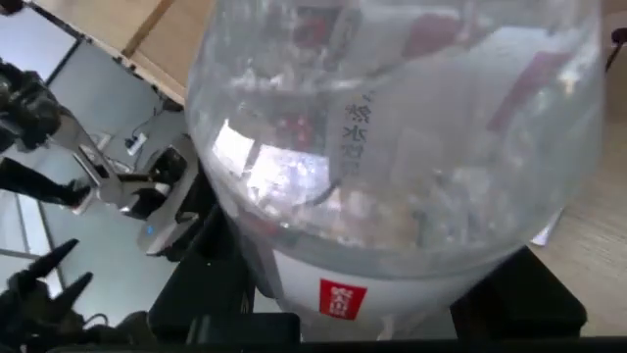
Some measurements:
(1) checking depth order, the surface at (151, 285) or the surface at (110, 30) nearer the camera?
Solution: The surface at (110, 30)
(2) Where along the depth axis is the surface at (106, 24), counting from the camera?
Solution: 59.3 cm
(3) Can you estimate how far the surface at (110, 30) is from the surface at (151, 285)?
Solution: 140.5 cm
